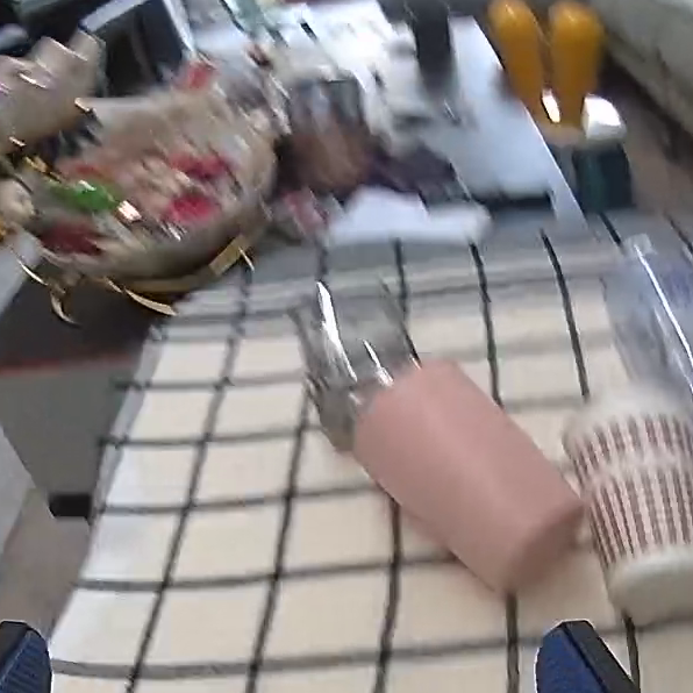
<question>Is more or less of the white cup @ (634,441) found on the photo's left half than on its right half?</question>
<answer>less</answer>
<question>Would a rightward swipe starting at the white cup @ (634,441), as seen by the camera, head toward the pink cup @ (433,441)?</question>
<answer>no</answer>
